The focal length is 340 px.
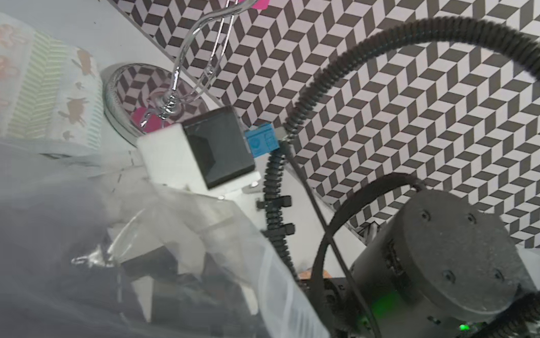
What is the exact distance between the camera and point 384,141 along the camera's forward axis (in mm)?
631

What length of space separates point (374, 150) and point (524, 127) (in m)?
0.25

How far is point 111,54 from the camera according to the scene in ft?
1.76

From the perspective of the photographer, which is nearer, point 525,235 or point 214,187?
point 214,187

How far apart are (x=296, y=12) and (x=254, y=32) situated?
81 millimetres

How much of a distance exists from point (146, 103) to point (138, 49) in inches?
5.11

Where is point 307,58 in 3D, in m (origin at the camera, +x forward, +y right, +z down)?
(0.597, 0.070, -0.179)

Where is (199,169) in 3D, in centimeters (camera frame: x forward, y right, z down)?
(15.9, -3.1, 0.1)

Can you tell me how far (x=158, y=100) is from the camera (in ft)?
1.65

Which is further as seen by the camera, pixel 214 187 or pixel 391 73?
pixel 391 73

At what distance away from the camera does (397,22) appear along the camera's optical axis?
0.52 metres

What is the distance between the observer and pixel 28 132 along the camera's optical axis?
0.36 meters

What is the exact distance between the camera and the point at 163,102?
503 millimetres

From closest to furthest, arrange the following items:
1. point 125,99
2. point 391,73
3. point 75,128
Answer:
point 75,128
point 125,99
point 391,73

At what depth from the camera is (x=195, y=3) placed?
58.0 cm

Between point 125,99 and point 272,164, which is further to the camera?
point 125,99

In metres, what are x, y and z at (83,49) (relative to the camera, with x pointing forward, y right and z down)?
(0.512, -0.265, -0.160)

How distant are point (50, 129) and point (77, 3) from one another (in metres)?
0.28

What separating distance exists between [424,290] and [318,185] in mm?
582

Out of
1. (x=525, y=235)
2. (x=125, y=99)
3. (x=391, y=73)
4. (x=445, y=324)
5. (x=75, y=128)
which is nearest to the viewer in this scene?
(x=445, y=324)

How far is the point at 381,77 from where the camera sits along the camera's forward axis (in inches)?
22.53

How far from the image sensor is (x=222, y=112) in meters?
0.16

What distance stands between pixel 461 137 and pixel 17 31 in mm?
654
